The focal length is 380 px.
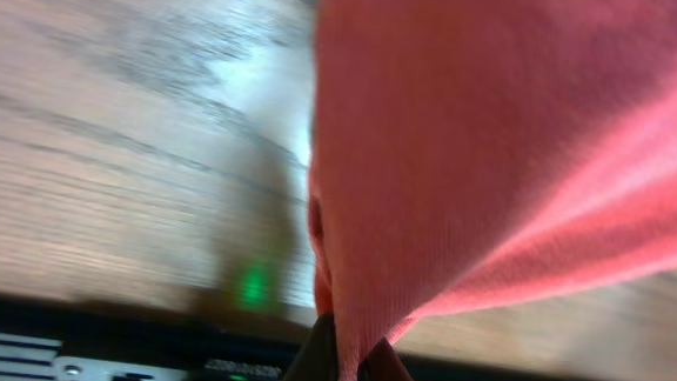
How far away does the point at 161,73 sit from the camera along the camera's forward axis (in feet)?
0.45

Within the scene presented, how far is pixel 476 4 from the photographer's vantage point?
0.12 m

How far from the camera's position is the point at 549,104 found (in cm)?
14.0

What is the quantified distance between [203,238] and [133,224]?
3.3cm

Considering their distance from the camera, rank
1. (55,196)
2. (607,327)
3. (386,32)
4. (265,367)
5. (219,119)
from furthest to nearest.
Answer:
1. (607,327)
2. (265,367)
3. (55,196)
4. (219,119)
5. (386,32)

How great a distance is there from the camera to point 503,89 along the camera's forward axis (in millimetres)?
138

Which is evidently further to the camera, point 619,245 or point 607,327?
point 607,327

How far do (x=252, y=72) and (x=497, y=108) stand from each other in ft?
0.30

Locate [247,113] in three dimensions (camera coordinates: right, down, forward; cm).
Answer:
(-3.5, -3.0, 14.9)

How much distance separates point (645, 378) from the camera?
1.028 feet

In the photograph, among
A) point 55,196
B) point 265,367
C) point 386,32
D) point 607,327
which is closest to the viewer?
point 386,32

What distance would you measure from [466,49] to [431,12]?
0.059 feet

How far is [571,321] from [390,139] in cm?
20.7

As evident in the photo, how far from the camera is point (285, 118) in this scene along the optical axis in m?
0.15

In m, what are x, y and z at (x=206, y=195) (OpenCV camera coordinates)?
(-0.060, 0.002, 0.174)

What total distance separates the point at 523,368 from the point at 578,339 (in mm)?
50

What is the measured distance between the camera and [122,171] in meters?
0.16

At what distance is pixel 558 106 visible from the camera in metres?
0.14

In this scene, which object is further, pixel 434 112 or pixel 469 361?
pixel 469 361

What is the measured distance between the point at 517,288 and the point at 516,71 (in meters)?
0.12

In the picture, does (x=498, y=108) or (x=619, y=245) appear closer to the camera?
(x=498, y=108)

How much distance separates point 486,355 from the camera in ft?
0.92

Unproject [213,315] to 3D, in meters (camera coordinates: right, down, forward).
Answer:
(-0.077, 0.077, 0.235)
